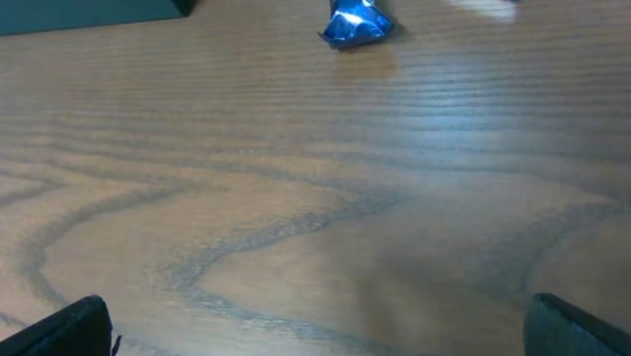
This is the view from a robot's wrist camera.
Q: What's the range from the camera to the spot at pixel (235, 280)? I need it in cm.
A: ~19.2 cm
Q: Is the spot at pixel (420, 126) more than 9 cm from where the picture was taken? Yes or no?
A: Yes
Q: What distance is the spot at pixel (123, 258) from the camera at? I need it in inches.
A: ~8.3 in
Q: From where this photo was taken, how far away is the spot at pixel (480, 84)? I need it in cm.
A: ~20.0 cm
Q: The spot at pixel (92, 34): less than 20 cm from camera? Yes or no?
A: No
